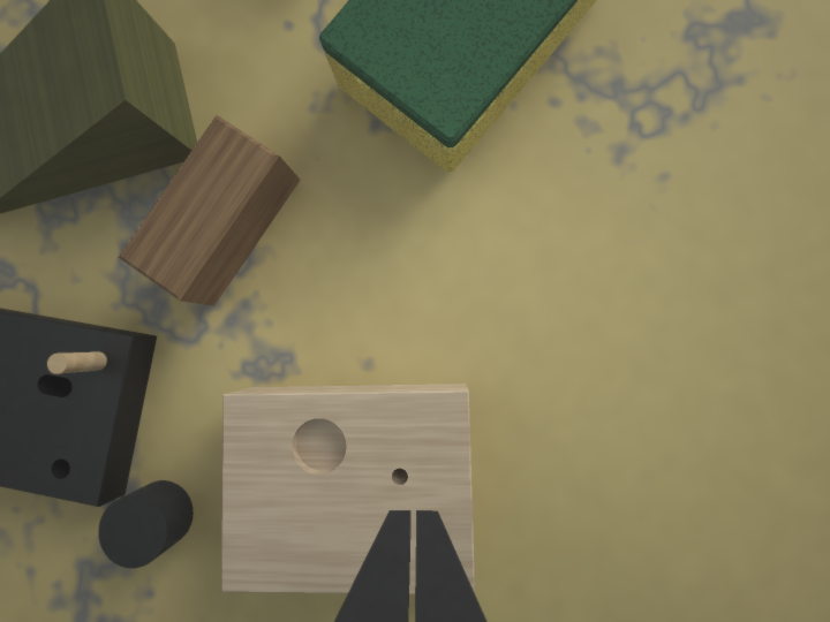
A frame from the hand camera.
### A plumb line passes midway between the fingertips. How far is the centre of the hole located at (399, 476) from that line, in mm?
Approximately 6 mm.

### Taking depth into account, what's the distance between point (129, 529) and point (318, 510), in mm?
Approximately 64 mm.

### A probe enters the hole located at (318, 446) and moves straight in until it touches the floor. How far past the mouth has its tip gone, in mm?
Approximately 4 mm.

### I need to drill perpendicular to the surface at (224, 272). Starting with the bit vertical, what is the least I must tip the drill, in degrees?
Approximately 90 degrees.

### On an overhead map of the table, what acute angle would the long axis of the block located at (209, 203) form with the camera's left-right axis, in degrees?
Approximately 56 degrees.

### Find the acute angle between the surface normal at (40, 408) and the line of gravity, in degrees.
Approximately 0 degrees.

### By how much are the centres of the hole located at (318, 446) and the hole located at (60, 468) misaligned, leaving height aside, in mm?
Approximately 91 mm.

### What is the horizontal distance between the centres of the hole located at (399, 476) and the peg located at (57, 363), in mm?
Approximately 110 mm.

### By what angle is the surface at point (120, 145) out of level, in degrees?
Approximately 90 degrees.

